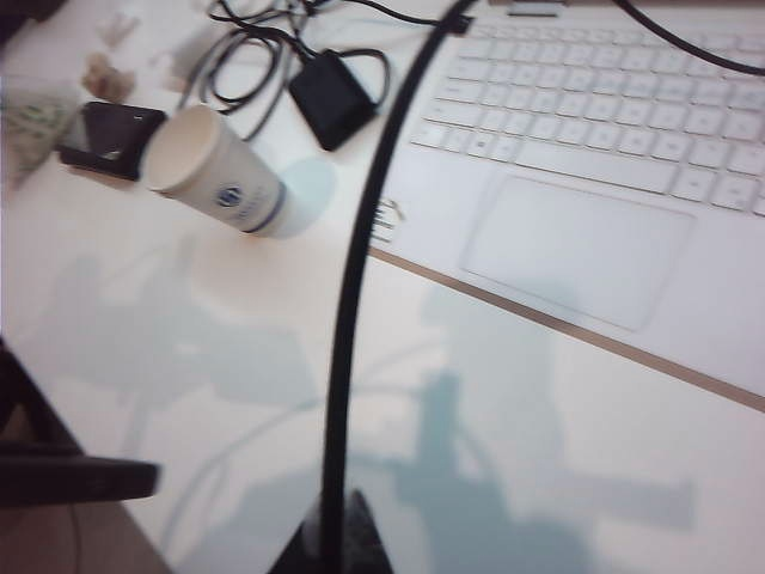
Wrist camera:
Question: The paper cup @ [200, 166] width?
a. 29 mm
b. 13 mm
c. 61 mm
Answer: c

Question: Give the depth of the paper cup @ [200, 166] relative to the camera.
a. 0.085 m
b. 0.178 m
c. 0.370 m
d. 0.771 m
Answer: c

